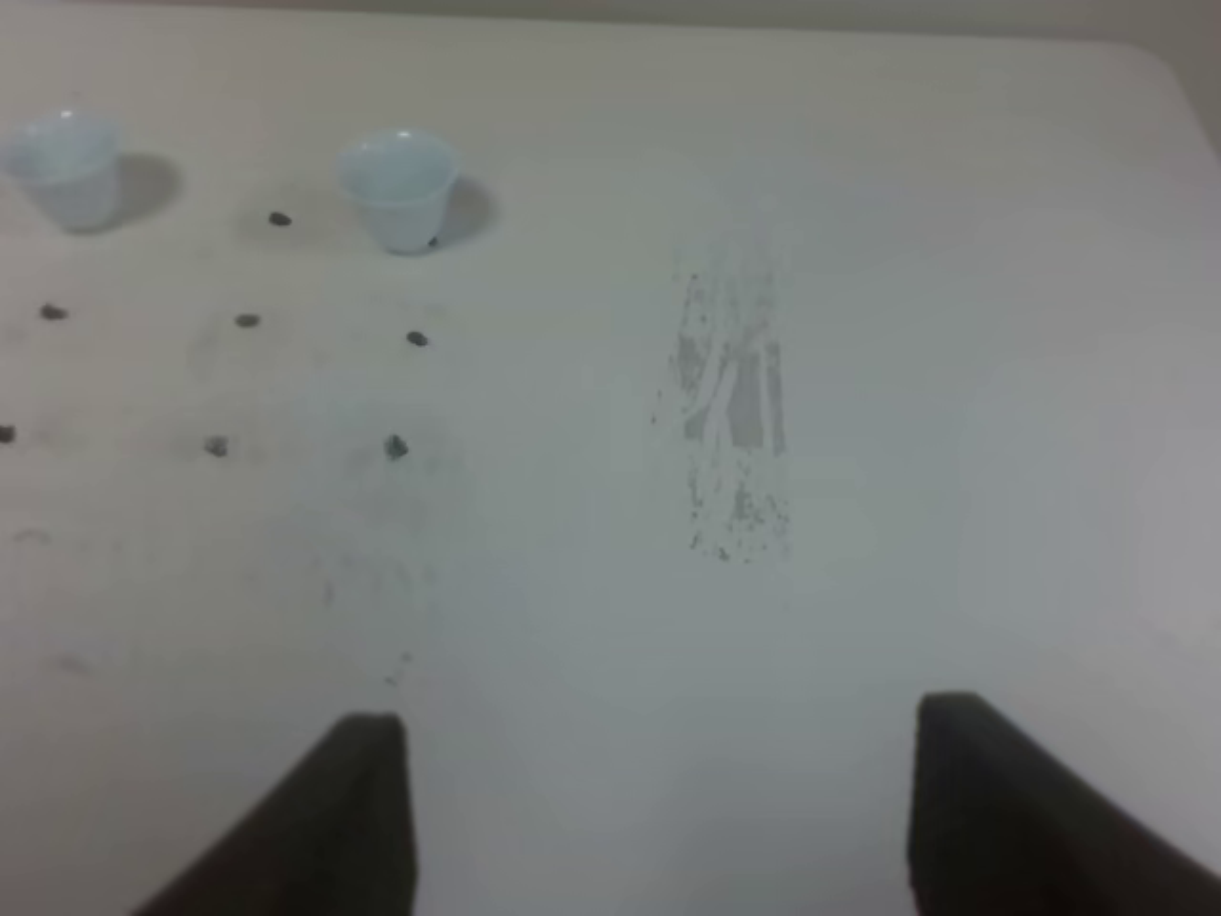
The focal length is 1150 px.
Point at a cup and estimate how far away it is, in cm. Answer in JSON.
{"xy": [395, 172], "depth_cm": 54.8}
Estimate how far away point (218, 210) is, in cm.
57.2
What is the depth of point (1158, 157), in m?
0.619
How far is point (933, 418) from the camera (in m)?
0.494
